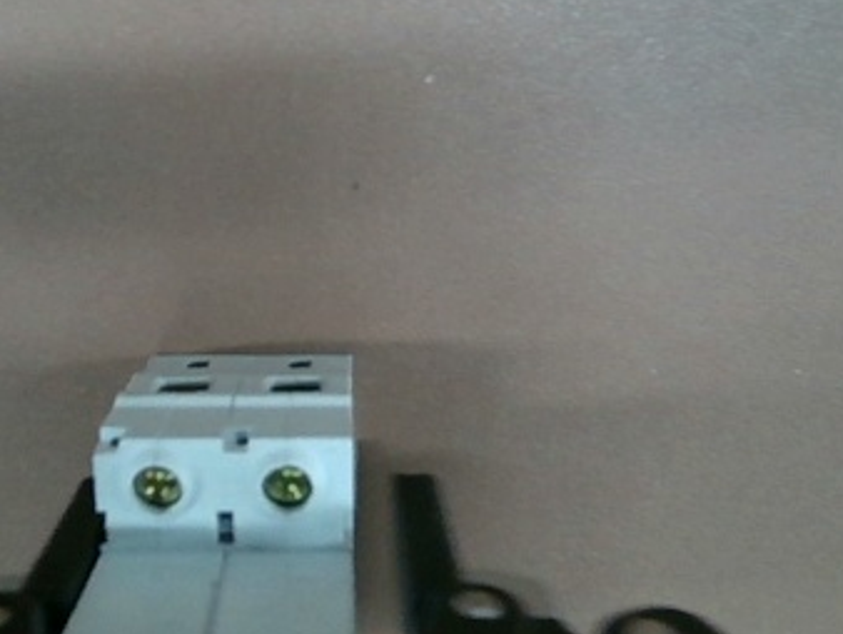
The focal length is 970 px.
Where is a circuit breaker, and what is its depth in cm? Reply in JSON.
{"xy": [223, 570], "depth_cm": 12.9}
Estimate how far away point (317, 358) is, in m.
0.17
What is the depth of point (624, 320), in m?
0.17
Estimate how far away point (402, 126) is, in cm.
16.8
